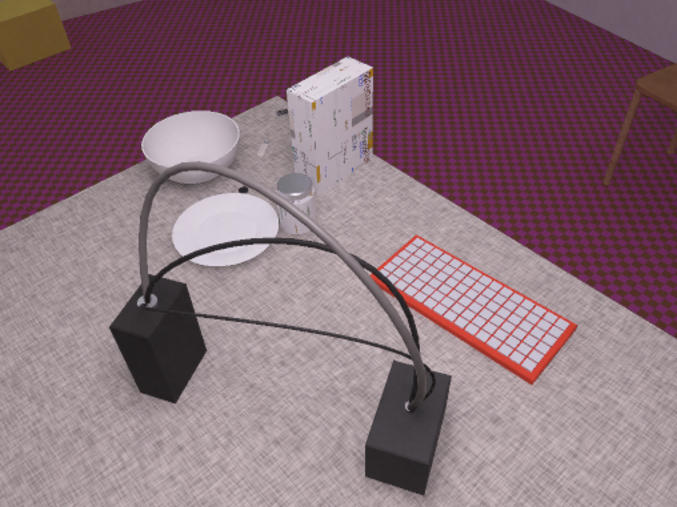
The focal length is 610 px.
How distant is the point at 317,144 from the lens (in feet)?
3.580

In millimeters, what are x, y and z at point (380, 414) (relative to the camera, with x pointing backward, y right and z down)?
(-750, 51, 195)

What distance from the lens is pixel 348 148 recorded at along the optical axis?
1.166m

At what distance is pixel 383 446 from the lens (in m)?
0.721

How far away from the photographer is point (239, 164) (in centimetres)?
124.8

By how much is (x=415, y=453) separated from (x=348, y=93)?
63.7 centimetres

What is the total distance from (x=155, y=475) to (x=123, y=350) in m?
0.166

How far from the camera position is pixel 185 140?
1.268 m

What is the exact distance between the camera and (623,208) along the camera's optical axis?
2.412 m

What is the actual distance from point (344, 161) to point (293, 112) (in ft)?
0.505

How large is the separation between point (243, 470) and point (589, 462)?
44.3cm

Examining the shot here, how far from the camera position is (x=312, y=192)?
1.056 meters

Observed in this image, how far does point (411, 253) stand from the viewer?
1038mm

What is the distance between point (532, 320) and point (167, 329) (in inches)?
20.91

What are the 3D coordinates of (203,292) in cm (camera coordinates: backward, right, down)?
(-101.0, -22.4, 6.3)

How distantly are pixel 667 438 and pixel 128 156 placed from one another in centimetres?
247.6

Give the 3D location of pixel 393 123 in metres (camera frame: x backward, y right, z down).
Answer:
(-2.868, 0.258, -0.614)

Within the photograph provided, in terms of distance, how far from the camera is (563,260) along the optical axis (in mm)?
2230
